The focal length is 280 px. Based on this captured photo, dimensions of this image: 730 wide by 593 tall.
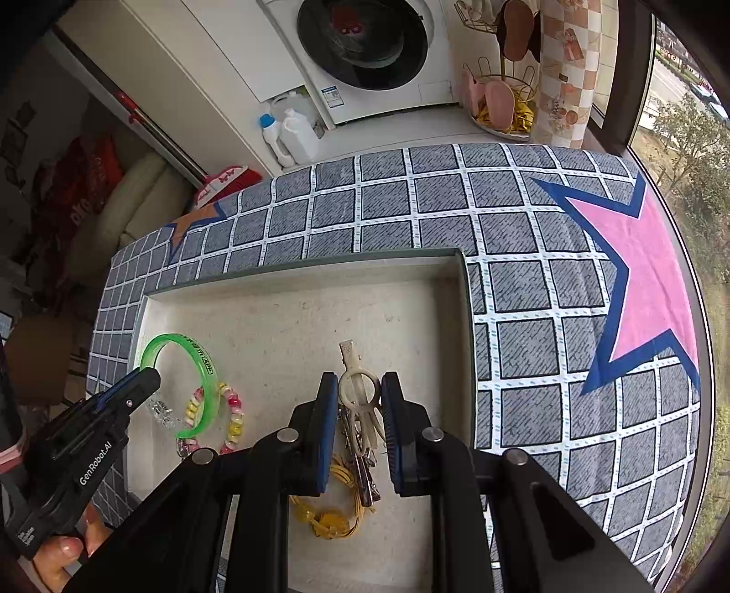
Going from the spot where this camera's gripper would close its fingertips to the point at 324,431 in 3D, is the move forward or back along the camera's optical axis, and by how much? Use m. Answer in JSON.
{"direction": "back", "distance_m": 0.053}

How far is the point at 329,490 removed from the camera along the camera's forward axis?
0.471 ft

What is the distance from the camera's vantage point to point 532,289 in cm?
14.6

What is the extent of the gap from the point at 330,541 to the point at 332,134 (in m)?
1.371

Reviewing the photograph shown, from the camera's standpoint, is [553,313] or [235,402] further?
[235,402]

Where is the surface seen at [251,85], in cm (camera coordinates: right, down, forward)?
(-46.1, -97.7, 85.7)

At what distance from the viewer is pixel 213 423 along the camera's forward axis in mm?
184

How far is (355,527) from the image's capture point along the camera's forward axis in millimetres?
123

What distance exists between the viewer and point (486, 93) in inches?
26.82

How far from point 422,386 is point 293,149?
1.188 metres

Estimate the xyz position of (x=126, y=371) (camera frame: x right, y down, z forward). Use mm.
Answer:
(-290, 75, 257)

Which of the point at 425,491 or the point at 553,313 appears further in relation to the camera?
the point at 553,313

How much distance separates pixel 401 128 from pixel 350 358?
1.174m

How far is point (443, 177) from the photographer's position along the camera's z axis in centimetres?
19.1

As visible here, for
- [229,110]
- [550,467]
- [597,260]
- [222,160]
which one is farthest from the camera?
[222,160]

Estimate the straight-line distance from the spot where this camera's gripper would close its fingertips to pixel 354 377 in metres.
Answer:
0.006

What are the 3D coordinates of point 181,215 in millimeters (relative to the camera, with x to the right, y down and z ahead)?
(-837, -459, 1092)

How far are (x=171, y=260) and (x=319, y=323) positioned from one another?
0.228 metres

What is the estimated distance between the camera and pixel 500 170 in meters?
0.176

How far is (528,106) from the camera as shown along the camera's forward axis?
74.8 centimetres

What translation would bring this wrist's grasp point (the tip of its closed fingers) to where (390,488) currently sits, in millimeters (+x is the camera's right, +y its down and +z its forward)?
(18, 63, 6)

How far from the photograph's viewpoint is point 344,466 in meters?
0.144

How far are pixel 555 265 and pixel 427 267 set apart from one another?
0.088 metres

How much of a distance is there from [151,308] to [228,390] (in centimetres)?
14.1

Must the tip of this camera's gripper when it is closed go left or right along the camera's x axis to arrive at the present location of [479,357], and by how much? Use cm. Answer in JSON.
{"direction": "right", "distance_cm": 6.8}

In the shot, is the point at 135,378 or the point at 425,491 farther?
the point at 135,378

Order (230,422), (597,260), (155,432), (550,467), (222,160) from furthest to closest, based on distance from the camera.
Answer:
(222,160), (155,432), (230,422), (597,260), (550,467)
